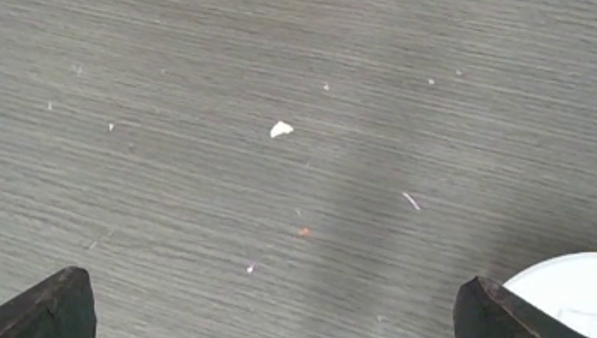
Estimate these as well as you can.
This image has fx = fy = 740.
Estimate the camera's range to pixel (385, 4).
32.4 cm
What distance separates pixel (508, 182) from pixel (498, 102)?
3.4 cm
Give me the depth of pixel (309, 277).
32.2 cm
